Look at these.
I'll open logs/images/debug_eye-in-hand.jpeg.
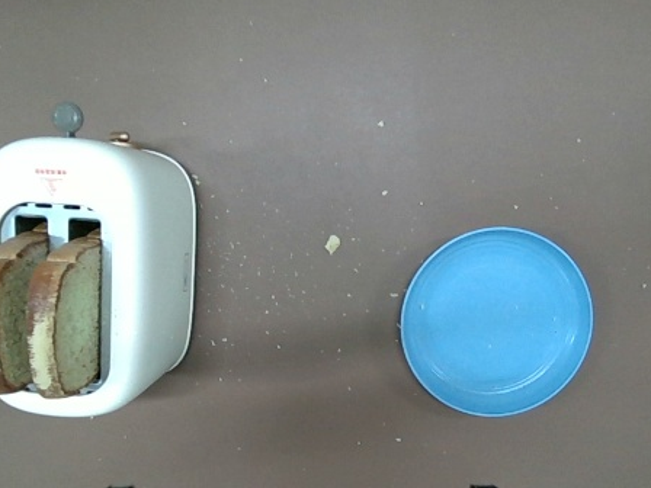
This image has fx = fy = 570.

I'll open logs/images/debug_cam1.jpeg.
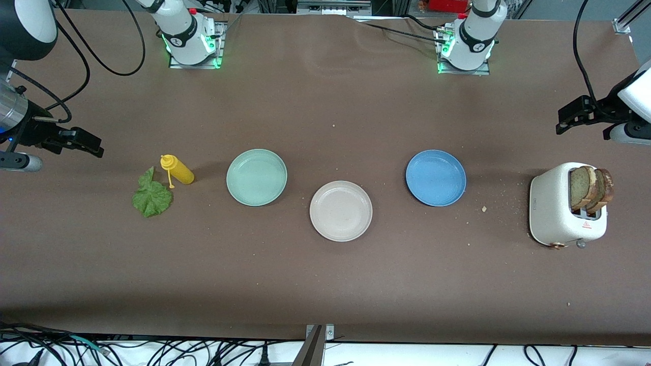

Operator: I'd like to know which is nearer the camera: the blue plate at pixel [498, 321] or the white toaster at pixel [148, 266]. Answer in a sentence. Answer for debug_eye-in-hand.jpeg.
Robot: When the blue plate at pixel [498, 321] and the white toaster at pixel [148, 266] are compared by distance to the camera, the closer is the white toaster.
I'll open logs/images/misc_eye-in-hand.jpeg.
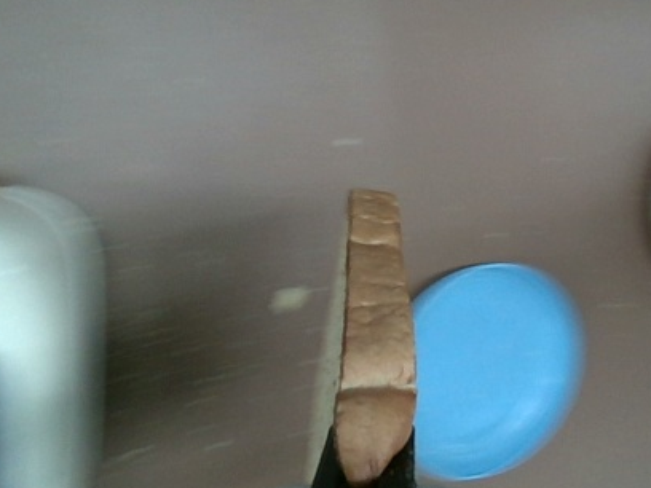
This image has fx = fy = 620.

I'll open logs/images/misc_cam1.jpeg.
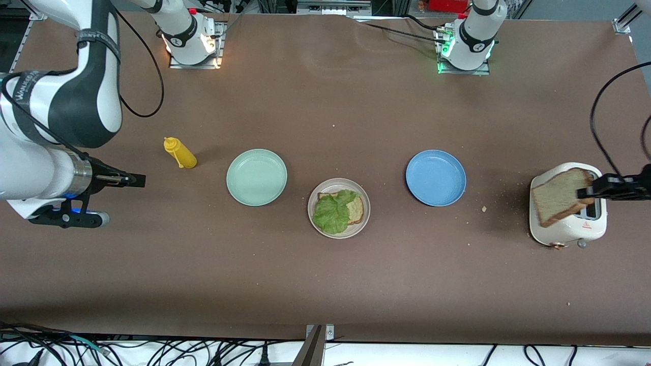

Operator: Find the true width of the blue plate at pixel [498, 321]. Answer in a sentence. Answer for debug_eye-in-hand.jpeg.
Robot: Edge to edge, the blue plate at pixel [498, 321] spans 7.9 inches.
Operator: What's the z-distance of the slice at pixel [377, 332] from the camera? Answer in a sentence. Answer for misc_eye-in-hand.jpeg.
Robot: Measured from the camera, the slice at pixel [377, 332] is 6.4 inches away.
